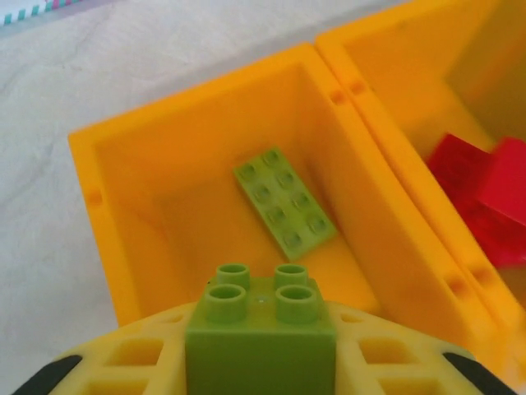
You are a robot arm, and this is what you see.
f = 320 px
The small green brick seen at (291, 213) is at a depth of 18.2 cm.
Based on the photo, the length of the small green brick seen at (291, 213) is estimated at 6.2 cm.
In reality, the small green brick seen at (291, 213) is 3.0 cm wide.
